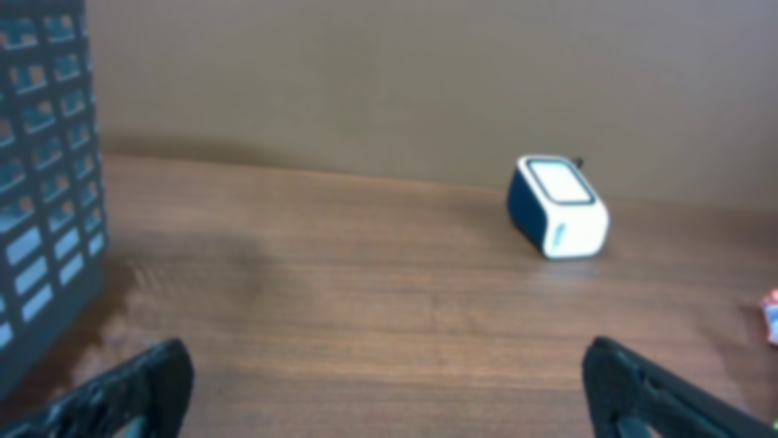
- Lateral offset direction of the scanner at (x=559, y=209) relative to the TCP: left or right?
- right
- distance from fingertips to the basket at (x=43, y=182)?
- 0.271 meters
